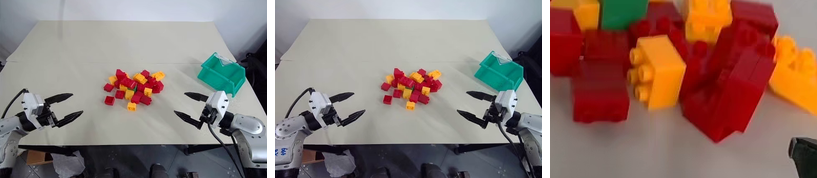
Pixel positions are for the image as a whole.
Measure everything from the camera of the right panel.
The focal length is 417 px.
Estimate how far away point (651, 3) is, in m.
0.307
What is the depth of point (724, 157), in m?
0.228
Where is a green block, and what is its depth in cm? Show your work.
Location: (622, 5)
Edges: (600, 8), (646, 4)
Size in pixels = sqrt((646 - 600)**2 + (8 - 4)**2) = 46 px
True size ~ 3.1 cm
Depth = focal length * true size / size in pixels = 417 * 3.1 / 46 = 28.1 cm
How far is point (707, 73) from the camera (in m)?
0.250
